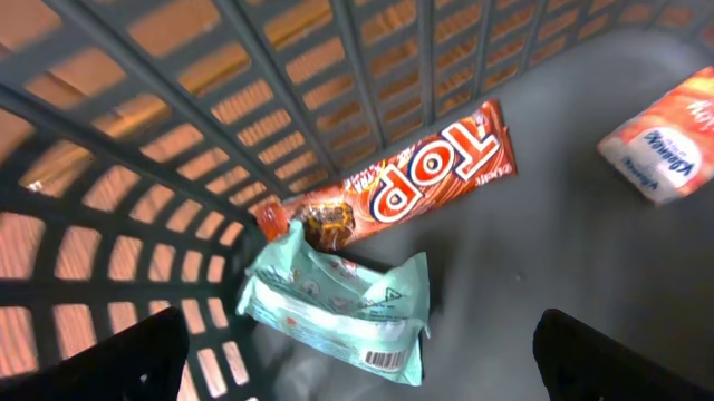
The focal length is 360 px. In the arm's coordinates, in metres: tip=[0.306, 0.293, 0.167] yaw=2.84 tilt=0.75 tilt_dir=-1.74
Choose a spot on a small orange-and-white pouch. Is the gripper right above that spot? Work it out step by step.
Small orange-and-white pouch: pixel (664, 150)
Spot straight below the gripper: (382, 317)
Gap right in the picture ≈ 0.172 m
Gap up in the picture ≈ 0.097 m
Picture right, in the arm's axes = (cos(yaw), sin(yaw)) = (cos(2.84), sin(2.84)) = (-0.955, 0.297)
Picture up, in the arm's axes = (-sin(yaw), cos(yaw)) = (-0.297, -0.955)
Move = gap right · picture right + gap up · picture up = 0.172 · (-0.955, 0.297) + 0.097 · (-0.297, -0.955) = (-0.193, -0.042) m
Target = tip + move = (0.306, 0.293) + (-0.193, -0.042) = (0.113, 0.251) m
Distance to move = √((-0.193)² + (-0.042)²) = 0.198 m
Lined up (within 0.02 m)? 0.198 ≥ 0.02, so no
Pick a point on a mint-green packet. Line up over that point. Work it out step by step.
Mint-green packet: pixel (334, 306)
Spot straight below the gripper: (382, 317)
Gap right in the picture ≈ -0.027 m
Gap up in the picture ≈ 0.005 m
Picture right, in the arm's axes = (cos(yaw), sin(yaw)) = (cos(2.84), sin(2.84)) = (-0.955, 0.297)
Picture up, in the arm's axes = (-sin(yaw), cos(yaw)) = (-0.297, -0.955)
Move = gap right · picture right + gap up · picture up = -0.027 · (-0.955, 0.297) + 0.005 · (-0.297, -0.955) = (0.024, -0.013) m
Target = tip + move = (0.306, 0.293) + (0.024, -0.013) = (0.330, 0.280) m
Distance to move = √(0.024² + (-0.013)²) = 0.027 m
Lined up before the move (within 0.02 m)? 0.027 ≥ 0.02, so no
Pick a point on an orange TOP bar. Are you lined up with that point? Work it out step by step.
Orange TOP bar: pixel (424, 177)
Spot straight below the gripper: (382, 317)
Gap right in the picture ≈ 0.027 m
Gap up in the picture ≈ 0.085 m
Picture right, in the arm's axes = (cos(yaw), sin(yaw)) = (cos(2.84), sin(2.84)) = (-0.955, 0.297)
Picture up, in the arm's axes = (-sin(yaw), cos(yaw)) = (-0.297, -0.955)
Move = gap right · picture right + gap up · picture up = 0.027 · (-0.955, 0.297) + 0.085 · (-0.297, -0.955) = (-0.051, -0.073) m
Target = tip + move = (0.306, 0.293) + (-0.051, -0.073) = (0.255, 0.220) m
Distance to move = √((-0.051)² + (-0.073)²) = 0.089 m
Lined up (within 0.02 m)? 0.089 ≥ 0.02, so no
